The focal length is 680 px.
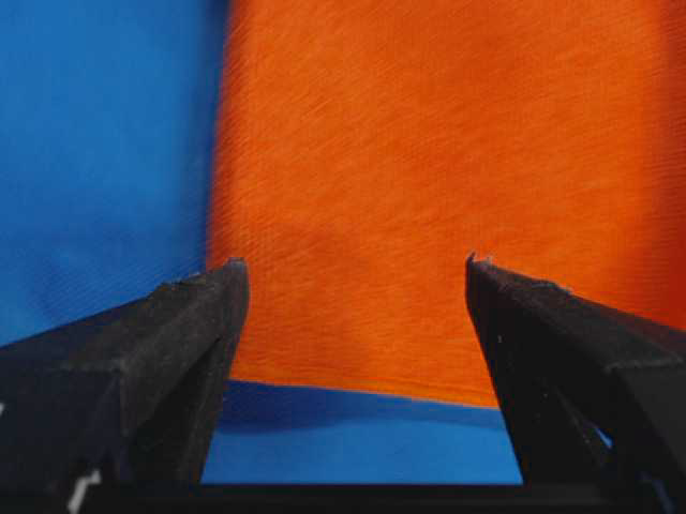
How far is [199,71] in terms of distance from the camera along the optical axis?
20.0cm

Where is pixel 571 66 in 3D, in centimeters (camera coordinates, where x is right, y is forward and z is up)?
(7.8, 22.0, 6.0)

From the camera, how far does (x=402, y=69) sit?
0.207 m

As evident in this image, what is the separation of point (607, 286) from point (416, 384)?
0.070 m

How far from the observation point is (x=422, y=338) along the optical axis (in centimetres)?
20.2

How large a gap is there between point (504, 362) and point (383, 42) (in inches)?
4.33

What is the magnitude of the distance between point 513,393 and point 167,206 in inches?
4.30

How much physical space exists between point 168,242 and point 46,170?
0.039m

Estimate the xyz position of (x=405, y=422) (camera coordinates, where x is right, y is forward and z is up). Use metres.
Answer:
(0.022, 0.204, -0.051)

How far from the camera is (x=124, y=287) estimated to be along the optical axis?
0.620ft

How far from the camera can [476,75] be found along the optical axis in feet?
0.698

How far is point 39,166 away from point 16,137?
0.033 feet

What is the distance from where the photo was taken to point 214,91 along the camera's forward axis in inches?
7.91

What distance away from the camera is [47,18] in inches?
7.58

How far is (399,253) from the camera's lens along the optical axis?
0.665 feet

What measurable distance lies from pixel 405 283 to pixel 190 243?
6.4cm

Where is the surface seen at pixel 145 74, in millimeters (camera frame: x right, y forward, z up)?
(-54, 196, 51)

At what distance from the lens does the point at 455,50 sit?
21.2 centimetres
